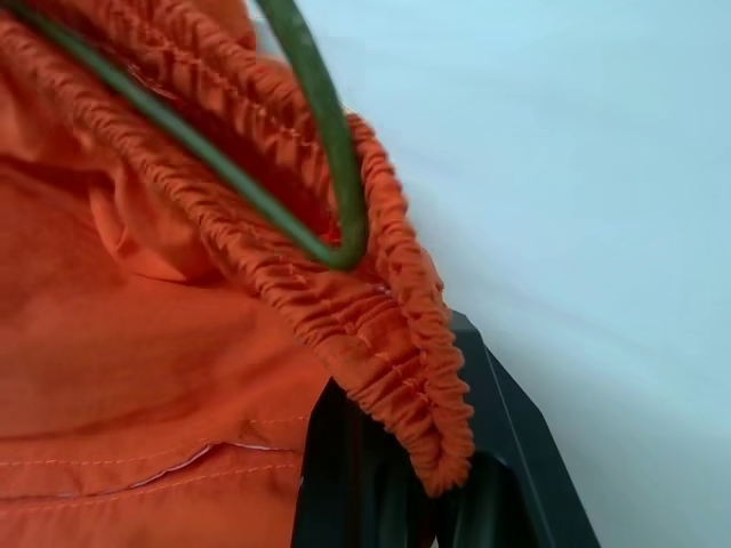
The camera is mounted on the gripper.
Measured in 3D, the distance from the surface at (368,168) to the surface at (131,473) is 3.4 inches.
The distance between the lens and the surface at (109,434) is 4.0 inches.
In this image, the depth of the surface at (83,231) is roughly 4.5 inches.
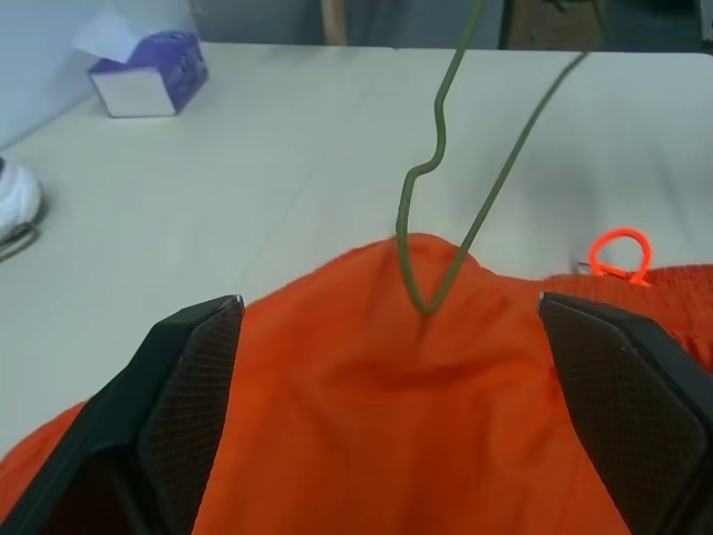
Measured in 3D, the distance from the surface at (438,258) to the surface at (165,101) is 16.7 inches.
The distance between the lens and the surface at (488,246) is 11.9 inches.
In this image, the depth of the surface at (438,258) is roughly 9.4 inches.
